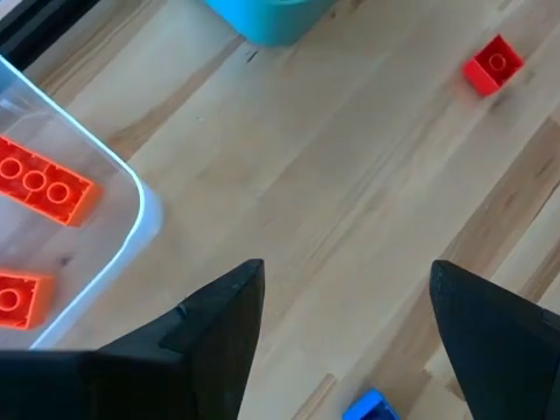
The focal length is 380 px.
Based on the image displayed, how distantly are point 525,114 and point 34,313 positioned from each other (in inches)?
15.15

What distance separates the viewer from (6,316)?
25.0 centimetres

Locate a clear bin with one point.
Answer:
(119,186)

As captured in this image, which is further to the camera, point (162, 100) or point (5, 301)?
point (162, 100)

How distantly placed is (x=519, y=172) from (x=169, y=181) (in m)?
0.273

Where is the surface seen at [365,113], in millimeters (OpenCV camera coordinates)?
(67, -74, 287)

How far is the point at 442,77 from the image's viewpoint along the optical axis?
11.49 inches

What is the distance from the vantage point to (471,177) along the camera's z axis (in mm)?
285

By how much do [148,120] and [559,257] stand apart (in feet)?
1.102

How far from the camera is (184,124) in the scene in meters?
0.283

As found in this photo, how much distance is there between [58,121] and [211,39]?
0.403 feet

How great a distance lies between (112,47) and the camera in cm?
28.6

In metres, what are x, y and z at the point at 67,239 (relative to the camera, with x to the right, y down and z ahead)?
(-0.145, 0.021, 0.274)

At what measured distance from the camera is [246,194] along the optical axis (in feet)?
0.919

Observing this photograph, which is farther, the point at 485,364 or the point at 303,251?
the point at 303,251

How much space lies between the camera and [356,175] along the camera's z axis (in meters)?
0.283

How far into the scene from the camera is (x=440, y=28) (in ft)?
0.970
